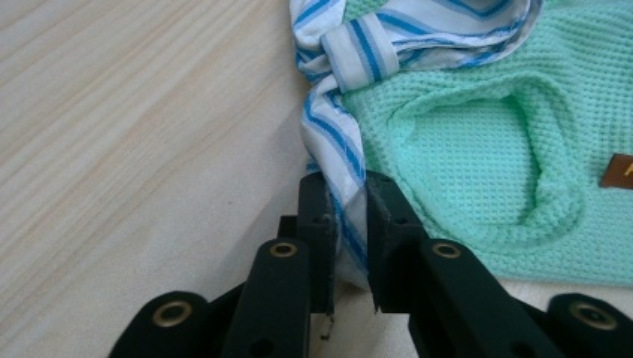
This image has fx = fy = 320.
Q: Check: the small brown tag at <617, 172> nearer than 2in to camera? Yes or no?
A: No
Q: Which object, the surface at <551, 108> or the surface at <306, 263>, has more distance to the camera?
A: surface at <551, 108>
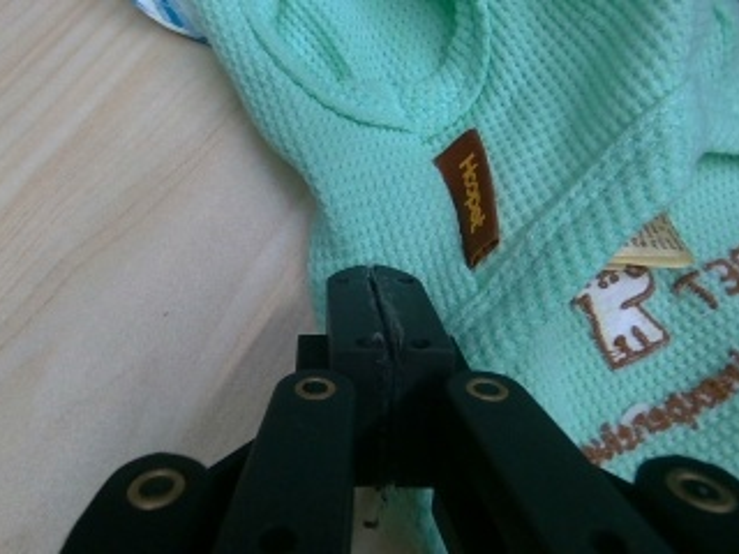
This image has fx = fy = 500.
Q: Check: the surface at <659, 178> nearer than 3in to camera? Yes or no?
A: No
